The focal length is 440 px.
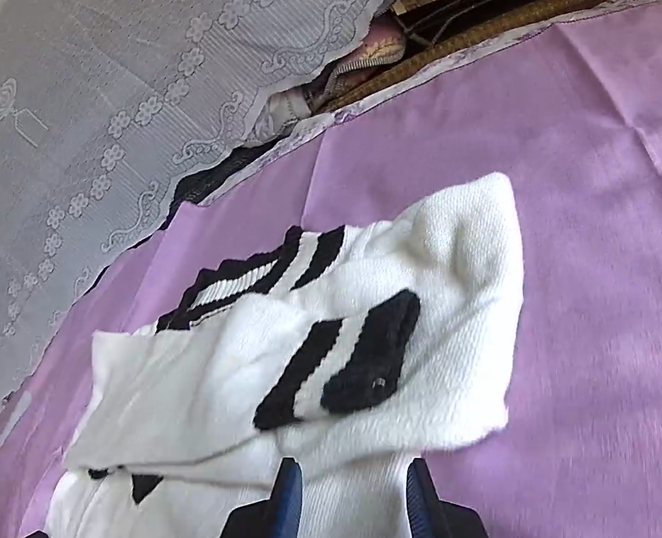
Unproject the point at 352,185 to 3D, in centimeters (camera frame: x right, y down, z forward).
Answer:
(1.8, -7.1, 36.5)

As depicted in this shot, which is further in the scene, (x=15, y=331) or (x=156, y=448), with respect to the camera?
(x=15, y=331)

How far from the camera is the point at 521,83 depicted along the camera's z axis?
0.995 ft

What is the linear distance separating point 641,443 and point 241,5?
649mm

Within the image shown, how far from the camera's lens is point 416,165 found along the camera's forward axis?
325mm

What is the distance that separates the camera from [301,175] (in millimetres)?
435

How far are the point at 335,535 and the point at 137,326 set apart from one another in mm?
383

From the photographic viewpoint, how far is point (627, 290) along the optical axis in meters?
0.134

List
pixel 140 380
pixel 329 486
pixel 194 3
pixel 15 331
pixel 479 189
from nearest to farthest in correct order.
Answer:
pixel 329 486 → pixel 479 189 → pixel 140 380 → pixel 194 3 → pixel 15 331

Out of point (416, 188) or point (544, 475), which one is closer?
point (544, 475)

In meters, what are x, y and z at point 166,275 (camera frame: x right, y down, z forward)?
(-0.194, 0.001, 0.494)

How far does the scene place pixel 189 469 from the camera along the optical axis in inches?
7.58

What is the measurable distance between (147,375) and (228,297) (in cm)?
9.3

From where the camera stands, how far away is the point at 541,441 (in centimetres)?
11.4

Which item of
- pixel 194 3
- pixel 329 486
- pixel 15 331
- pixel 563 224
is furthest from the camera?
pixel 15 331

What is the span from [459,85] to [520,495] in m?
0.341

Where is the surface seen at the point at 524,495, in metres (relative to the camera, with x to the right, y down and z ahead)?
(0.056, 0.063, 0.104)

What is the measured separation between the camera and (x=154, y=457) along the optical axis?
0.684ft

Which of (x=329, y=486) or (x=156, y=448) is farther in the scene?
(x=156, y=448)

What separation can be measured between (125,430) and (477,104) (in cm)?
35.5

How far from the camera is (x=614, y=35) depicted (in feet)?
0.885

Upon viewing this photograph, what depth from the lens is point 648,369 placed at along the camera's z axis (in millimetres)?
107

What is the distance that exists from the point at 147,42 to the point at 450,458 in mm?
709
